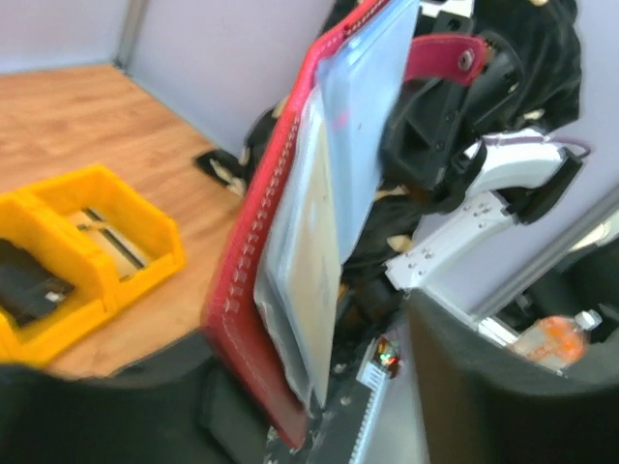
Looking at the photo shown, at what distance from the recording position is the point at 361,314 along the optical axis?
26.47 inches

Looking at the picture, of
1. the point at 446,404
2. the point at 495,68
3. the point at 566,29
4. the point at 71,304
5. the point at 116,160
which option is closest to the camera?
the point at 446,404

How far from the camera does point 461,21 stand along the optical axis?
0.796 feet

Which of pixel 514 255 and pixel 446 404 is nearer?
pixel 446 404

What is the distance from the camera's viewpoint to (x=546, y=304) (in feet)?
7.061

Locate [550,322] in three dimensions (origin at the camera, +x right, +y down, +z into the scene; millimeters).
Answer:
(487, 183, 800)

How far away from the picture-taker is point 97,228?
0.612 metres

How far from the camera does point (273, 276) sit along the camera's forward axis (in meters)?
0.085

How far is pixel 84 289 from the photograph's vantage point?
1.694ft

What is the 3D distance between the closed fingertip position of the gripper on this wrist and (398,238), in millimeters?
689

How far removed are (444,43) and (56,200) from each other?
536 mm

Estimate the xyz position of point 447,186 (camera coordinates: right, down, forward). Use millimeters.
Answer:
(123, -41, 362)

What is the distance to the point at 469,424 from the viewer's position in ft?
0.207

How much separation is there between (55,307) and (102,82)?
57.2 centimetres

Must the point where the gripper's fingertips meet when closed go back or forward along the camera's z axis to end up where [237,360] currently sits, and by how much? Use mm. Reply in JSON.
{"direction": "back", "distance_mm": 67}

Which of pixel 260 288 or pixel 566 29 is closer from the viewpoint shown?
pixel 260 288

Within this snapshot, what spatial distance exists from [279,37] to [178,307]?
57.7cm

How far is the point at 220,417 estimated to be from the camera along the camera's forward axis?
7.6cm

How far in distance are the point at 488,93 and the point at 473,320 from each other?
28.97 inches

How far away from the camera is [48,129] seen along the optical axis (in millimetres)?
724

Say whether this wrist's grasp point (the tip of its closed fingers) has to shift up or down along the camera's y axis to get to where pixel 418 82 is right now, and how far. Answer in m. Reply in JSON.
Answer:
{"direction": "up", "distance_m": 0.103}

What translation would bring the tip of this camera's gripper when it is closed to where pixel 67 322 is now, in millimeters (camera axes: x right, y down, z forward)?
(-271, 77, 319)

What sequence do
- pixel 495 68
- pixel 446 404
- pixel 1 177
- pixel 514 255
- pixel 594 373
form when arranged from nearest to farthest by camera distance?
pixel 446 404
pixel 495 68
pixel 1 177
pixel 514 255
pixel 594 373

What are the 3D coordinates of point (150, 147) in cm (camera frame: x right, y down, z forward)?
(-30.0, -16.0, 81.8)

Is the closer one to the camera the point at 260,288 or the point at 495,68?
the point at 260,288

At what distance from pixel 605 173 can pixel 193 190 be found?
0.760 meters

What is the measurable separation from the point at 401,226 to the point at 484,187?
0.345m
